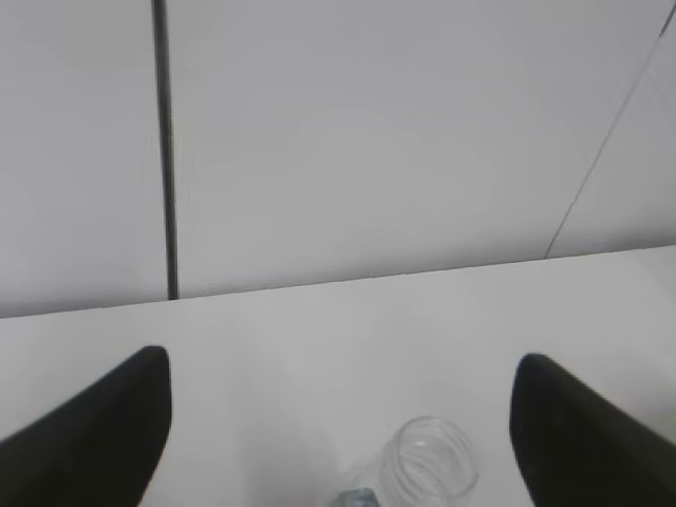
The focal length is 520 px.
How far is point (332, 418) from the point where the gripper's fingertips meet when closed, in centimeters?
26.2

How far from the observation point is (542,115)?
44.8 centimetres

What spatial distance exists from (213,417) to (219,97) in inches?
8.38

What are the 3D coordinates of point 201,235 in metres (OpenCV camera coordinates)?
(-0.109, -0.001, 0.413)

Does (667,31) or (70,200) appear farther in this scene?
(667,31)

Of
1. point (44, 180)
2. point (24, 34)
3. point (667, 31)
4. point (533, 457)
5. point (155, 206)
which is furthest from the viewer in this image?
point (667, 31)

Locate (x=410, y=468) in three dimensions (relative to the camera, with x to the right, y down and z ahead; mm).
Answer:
(48, 153, 345)

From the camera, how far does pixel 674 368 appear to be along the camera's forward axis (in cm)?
46.2

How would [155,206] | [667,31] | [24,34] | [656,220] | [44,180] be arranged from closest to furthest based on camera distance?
[24,34] → [44,180] → [155,206] → [667,31] → [656,220]

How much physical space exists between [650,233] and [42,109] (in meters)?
0.638

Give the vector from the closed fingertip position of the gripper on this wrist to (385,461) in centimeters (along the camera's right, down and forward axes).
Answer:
(2.9, 11.7, 22.5)

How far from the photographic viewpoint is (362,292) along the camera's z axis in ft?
1.560

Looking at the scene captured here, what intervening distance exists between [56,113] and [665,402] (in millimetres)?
499

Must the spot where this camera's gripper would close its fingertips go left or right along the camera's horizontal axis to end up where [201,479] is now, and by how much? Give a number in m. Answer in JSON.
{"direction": "left", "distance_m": 0.085}

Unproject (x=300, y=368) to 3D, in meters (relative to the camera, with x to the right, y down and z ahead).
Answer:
(-0.028, 0.100, 0.395)

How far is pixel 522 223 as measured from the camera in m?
0.538

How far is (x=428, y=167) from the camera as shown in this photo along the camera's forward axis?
0.445 metres

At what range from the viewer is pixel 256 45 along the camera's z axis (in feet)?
1.081

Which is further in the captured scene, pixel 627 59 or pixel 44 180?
pixel 627 59

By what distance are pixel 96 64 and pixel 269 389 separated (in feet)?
0.787

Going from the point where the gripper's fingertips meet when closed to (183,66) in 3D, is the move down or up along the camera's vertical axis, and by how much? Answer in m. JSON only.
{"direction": "up", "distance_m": 0.137}

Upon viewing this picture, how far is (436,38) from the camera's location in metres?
0.368

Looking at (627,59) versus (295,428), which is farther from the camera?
(627,59)

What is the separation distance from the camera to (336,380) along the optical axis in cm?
39.1

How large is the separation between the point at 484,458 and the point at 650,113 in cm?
35.5

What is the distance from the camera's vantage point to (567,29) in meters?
0.400

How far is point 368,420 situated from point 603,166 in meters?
0.349
